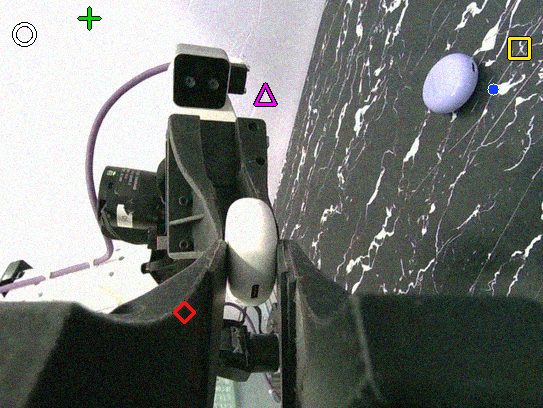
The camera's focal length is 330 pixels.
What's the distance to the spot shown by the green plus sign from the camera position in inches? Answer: 22.4
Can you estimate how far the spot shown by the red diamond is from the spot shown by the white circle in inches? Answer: 27.6
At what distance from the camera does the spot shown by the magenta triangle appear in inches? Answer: 27.1
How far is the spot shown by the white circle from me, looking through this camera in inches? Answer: 21.9
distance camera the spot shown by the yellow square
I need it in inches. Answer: 9.5
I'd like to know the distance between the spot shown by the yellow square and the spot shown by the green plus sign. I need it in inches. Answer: 24.8
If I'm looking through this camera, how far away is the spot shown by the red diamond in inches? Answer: 2.8
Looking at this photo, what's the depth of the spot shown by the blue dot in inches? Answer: 10.2
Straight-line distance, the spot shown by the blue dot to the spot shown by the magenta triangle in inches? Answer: 19.3
